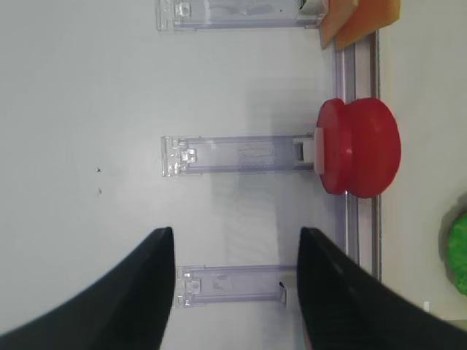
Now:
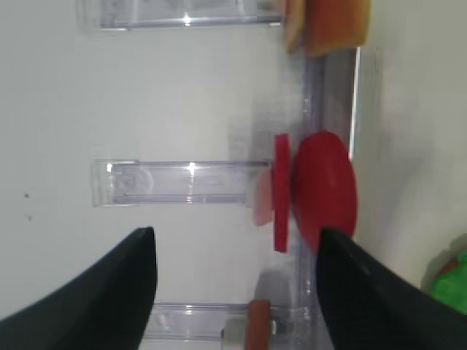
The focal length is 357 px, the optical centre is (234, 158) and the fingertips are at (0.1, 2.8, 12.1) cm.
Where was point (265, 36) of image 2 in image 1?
[303, 36]
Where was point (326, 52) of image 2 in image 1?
[360, 38]
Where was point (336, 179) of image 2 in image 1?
[384, 129]
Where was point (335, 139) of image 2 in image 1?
[378, 102]
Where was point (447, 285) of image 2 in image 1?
[461, 230]
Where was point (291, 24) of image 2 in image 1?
[332, 21]
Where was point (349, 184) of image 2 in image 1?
[395, 135]
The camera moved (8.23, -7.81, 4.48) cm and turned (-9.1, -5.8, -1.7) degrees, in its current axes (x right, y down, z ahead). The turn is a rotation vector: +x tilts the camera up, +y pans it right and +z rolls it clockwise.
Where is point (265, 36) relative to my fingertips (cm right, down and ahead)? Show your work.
Same point in image 1: (303, 36)
Lens distortion: small
Corrected for the turn = (303, 36) rotated by (9.1, 5.8, 1.7) degrees = (353, -33)
Disparity in x = 353 - 265 = 88 px
Pixels from centre = 353 - 234 = 119 px
Depth = (focal length × move right - pixels from centre × move ahead) / disparity = (357 × 8.23 - 119 × 4.48) / 88 = (2938.11 - 533.12) / 88 = 2404.99 / 88 = 27.3 cm
Right of the camera = (x - centre x) × depth / focal length = (265 - 234) × 27.3 / 357 = 2.4 cm
Down from the camera = (y - centre y) × depth / focal length = (36 - 158) × 27.3 / 357 = -9.3 cm
From the fingertips = (right, down, depth) - fingertips = (2.4, -9.3, 27.3) - (0.1, 2.8, 12.1) = (2.3, -12.1, 15.2) cm
If I closed now, would that point be between the fingertips? no
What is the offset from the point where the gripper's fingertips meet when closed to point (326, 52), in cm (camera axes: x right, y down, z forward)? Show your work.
Same point in image 1: (360, 38)
Lens distortion: small
Corrected for the turn = (360, 38) rotated by (9.1, 5.8, 1.7) degrees = (418, -32)
Disparity in x = 418 - 326 = 92 px
Pixels from centre = 418 - 234 = 184 px
Depth = (focal length × move right - pixels from centre × move ahead) / disparity = (357 × 8.23 - 184 × 4.48) / 92 = (2938.11 - 824.32) / 92 = 2113.79 / 92 = 23.0 cm
Right of the camera = (x - centre x) × depth / focal length = (326 - 234) × 23.0 / 357 = 5.9 cm
Down from the camera = (y - centre y) × depth / focal length = (52 - 158) × 23.0 / 357 = -6.8 cm
From the fingertips = (right, down, depth) - fingertips = (5.9, -6.8, 23.0) - (0.1, 2.8, 12.1) = (5.8, -9.6, 10.9) cm
If I closed now, would that point be between the fingertips? no
